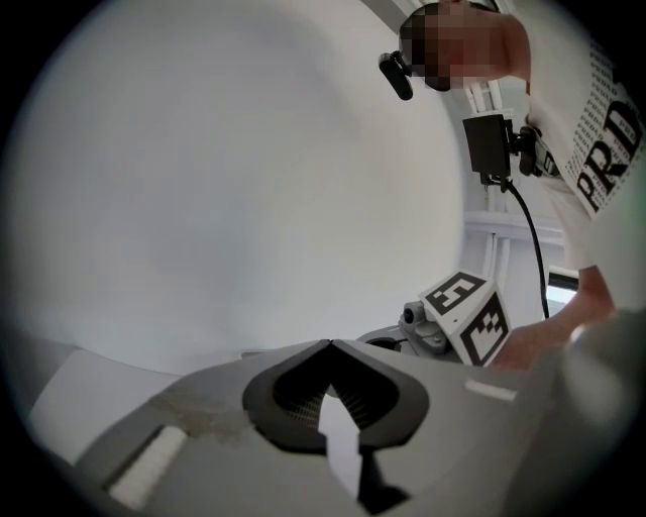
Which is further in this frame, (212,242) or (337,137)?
(337,137)

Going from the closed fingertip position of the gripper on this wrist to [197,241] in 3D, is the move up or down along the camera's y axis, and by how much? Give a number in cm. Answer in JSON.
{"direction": "up", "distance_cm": 8.3}

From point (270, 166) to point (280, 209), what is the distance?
0.086 meters

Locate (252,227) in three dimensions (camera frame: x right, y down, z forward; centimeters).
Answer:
(-12.9, -5.8, 25.6)

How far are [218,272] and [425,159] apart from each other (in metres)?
0.943

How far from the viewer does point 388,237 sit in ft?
1.605

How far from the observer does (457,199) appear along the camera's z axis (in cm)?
99.3

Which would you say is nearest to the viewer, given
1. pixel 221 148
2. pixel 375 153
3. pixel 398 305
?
pixel 221 148

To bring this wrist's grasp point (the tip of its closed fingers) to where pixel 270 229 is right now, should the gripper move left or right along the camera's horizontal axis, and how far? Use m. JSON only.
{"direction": "left", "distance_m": 0.111}

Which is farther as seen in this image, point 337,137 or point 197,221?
point 337,137

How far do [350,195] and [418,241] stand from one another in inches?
17.04

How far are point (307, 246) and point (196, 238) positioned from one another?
212 millimetres

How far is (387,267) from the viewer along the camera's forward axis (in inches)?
20.08

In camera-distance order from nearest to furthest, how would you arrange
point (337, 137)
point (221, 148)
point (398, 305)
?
point (221, 148) → point (337, 137) → point (398, 305)

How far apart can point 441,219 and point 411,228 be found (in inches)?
15.92

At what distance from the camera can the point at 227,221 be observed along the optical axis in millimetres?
230

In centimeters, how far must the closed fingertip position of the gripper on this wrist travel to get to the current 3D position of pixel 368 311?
42.0

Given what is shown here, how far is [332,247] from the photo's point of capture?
0.366 meters

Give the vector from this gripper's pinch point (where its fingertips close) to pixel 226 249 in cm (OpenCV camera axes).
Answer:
(-17.8, -7.0, 12.8)

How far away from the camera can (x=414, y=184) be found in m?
0.547

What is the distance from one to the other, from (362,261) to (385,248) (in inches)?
4.44

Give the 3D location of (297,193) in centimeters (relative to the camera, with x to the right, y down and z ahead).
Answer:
(-5.6, -13.5, 29.3)

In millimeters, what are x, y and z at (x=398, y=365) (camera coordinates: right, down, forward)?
(37, 53, 63)

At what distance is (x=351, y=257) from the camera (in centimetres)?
40.8

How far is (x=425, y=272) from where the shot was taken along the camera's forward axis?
2.307 ft

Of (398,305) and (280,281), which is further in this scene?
(398,305)

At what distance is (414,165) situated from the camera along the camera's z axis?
1.769 feet
